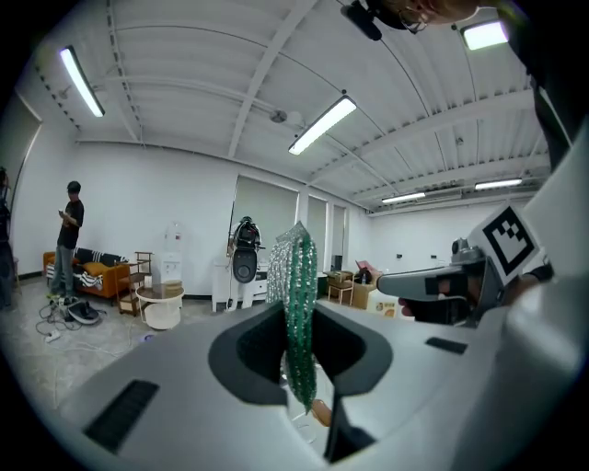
| Distance (the spot at pixel x=268, y=236, the spot at pixel x=352, y=158) (meters) | 2.26 |
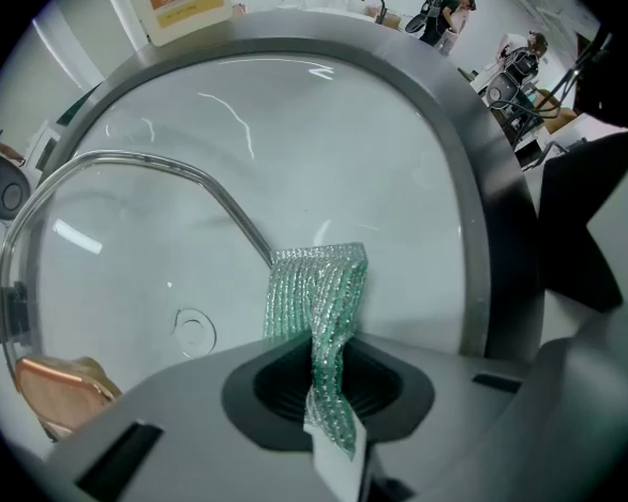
| Distance (the spot at pixel x=185, y=340, the spot at pixel x=207, y=350) (meters) | 0.03 |
